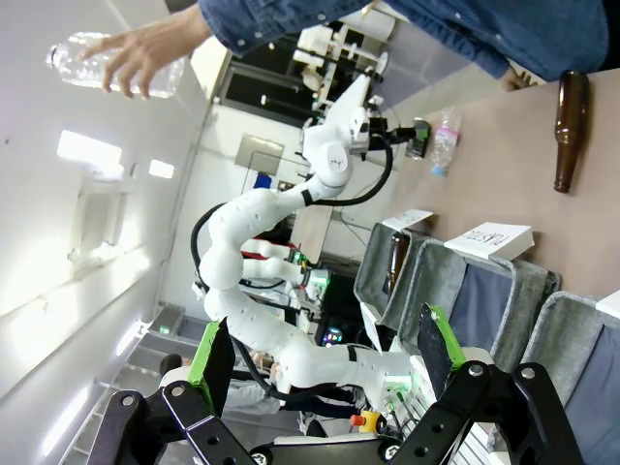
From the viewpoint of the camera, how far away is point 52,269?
226.0 cm

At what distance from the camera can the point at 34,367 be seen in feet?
6.700

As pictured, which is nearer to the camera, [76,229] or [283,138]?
[76,229]

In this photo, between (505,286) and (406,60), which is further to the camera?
(406,60)

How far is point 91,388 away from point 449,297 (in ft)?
12.444

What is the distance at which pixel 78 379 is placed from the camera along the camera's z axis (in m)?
2.792

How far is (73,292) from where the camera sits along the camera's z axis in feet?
8.418

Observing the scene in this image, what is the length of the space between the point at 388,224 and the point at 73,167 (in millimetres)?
2606

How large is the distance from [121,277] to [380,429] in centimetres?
347.5

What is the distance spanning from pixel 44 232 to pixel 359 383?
2.405m

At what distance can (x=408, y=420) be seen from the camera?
2.643ft

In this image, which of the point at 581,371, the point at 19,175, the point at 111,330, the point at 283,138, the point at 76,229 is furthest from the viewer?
the point at 283,138

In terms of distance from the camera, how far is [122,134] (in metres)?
3.063

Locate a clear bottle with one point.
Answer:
(81,66)

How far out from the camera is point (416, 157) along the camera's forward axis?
839 mm

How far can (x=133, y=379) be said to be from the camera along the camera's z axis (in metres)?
3.638

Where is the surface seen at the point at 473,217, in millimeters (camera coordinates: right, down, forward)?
(307, -46, 589)

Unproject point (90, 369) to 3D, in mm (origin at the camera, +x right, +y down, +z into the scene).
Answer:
(-2217, 1320, 3053)
